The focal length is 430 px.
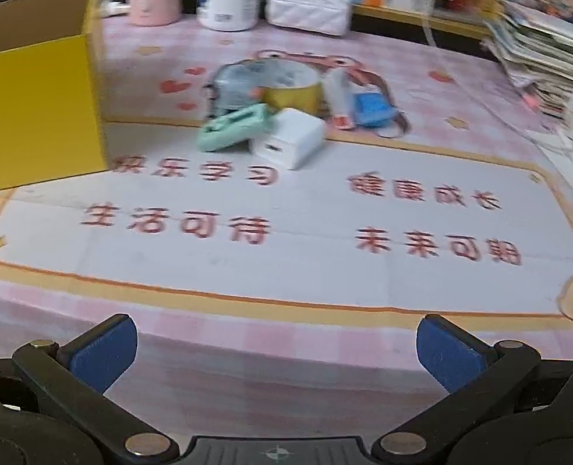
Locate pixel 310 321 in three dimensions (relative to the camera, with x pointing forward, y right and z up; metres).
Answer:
(0.256, 0.014, -0.053)

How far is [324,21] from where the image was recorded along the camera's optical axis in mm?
596

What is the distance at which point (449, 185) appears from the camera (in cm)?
37.1

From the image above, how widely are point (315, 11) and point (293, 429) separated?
0.560 metres

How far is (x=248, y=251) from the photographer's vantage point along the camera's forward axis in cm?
29.2

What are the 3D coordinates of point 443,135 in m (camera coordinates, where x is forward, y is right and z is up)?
(0.436, 0.168, 0.102)

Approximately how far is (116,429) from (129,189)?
11.32 inches

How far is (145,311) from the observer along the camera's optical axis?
0.247 m

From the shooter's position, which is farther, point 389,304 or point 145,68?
point 145,68

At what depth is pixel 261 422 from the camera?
0.264m

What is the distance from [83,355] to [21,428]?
0.042 meters

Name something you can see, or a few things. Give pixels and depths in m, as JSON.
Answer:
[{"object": "clutter", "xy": [290, 118], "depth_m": 0.368}, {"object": "counter", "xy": [301, 269], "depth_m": 0.284}]

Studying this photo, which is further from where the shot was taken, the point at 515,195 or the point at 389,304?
the point at 515,195

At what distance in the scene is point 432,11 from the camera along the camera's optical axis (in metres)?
0.664

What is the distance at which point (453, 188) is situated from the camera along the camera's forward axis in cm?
36.7

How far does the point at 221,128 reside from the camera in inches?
13.73

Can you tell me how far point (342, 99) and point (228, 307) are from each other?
23.9 centimetres

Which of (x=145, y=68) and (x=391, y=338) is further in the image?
(x=145, y=68)
